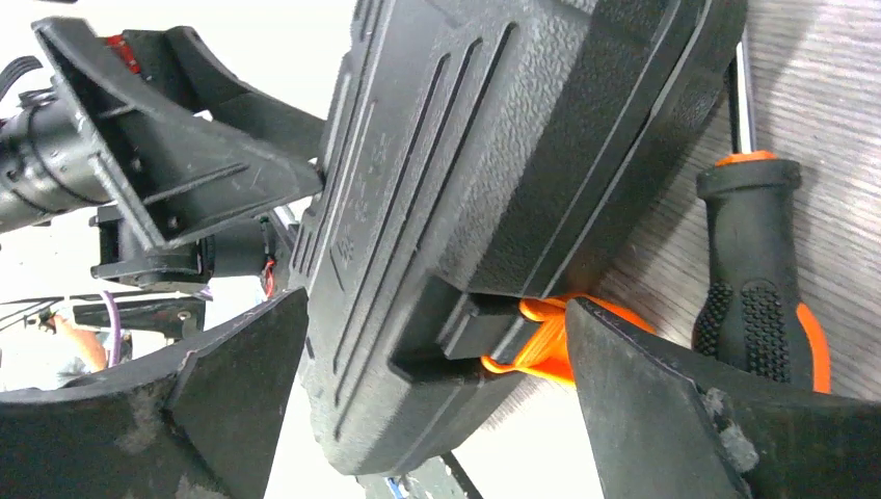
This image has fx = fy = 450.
### In the camera's image, would moving the large screwdriver at 756,326 straight to the right head it toward the orange latch at 542,358?
No

### Suppose the gripper grabbed at its current spot and missed the large screwdriver at 756,326; from the camera's view, was the large screwdriver at 756,326 to the left or right of the miss?
Right

